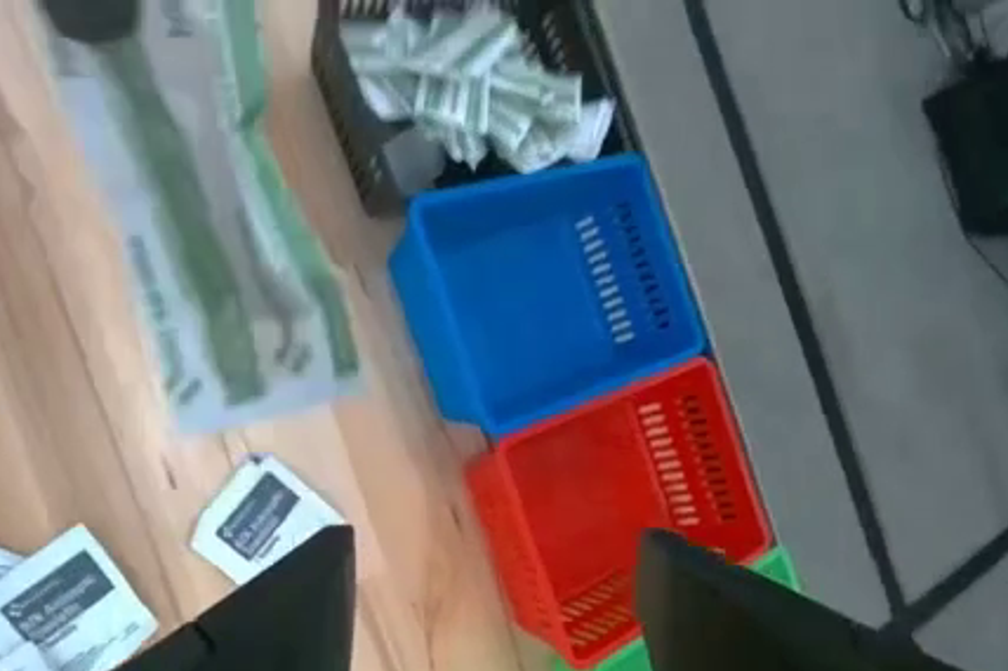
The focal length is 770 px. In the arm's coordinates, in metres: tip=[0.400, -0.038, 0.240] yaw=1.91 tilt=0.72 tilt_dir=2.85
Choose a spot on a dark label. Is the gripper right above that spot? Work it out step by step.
Dark label: pixel (260, 516)
Spot straight below the gripper: (183, 570)
Offset right in the image ≈ 0.032 m
Offset up in the image ≈ 0.024 m
Image right, in the arm's axes = (cos(yaw), sin(yaw)) = (cos(1.91), sin(1.91)) = (-0.333, 0.943)
Image up, in the arm's axes = (-sin(yaw), cos(yaw)) = (-0.943, -0.333)
Move = offset right × image right + offset up × image up = 0.032 × (-0.333, 0.943) + 0.024 × (-0.943, -0.333) = (-0.033, 0.022) m
Target = tip + move = (0.400, -0.038) + (-0.033, 0.022) = (0.367, -0.016) m
Length of the move = √((-0.033)² + 0.022²) = 0.040 m
Lined up (within 0.02 m)? 0.040 ≥ 0.02, so no
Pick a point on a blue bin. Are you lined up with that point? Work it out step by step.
Blue bin: pixel (535, 257)
Spot straight below the gripper: (183, 570)
Offset right in the image ≈ 0.183 m
Offset up in the image ≈ 0.176 m
Image right, in the arm's axes = (cos(yaw), sin(yaw)) = (cos(1.91), sin(1.91)) = (-0.333, 0.943)
Image up, in the arm's axes = (-sin(yaw), cos(yaw)) = (-0.943, -0.333)
Move = offset right × image right + offset up × image up = 0.183 × (-0.333, 0.943) + 0.176 × (-0.943, -0.333) = (-0.227, 0.114) m
Target = tip + move = (0.400, -0.038) + (-0.227, 0.114) = (0.173, 0.076) m
Length of the move = √((-0.227)² + 0.114²) = 0.254 m
Lined up (within 0.02 m)? 0.254 ≥ 0.02, so no
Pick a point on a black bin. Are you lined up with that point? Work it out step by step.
Black bin: pixel (568, 43)
Spot straight below the gripper: (183, 570)
Offset right in the image ≈ 0.178 m
Offset up in the image ≈ 0.284 m
Image right, in the arm's axes = (cos(yaw), sin(yaw)) = (cos(1.91), sin(1.91)) = (-0.333, 0.943)
Image up, in the arm's axes = (-sin(yaw), cos(yaw)) = (-0.943, -0.333)
Move = offset right × image right + offset up × image up = 0.178 × (-0.333, 0.943) + 0.284 × (-0.943, -0.333) = (-0.327, 0.073) m
Target = tip + move = (0.400, -0.038) + (-0.327, 0.073) = (0.073, 0.035) m
Length of the move = √((-0.327)² + 0.073²) = 0.335 m
Lined up (within 0.02 m)? 0.335 ≥ 0.02, so no
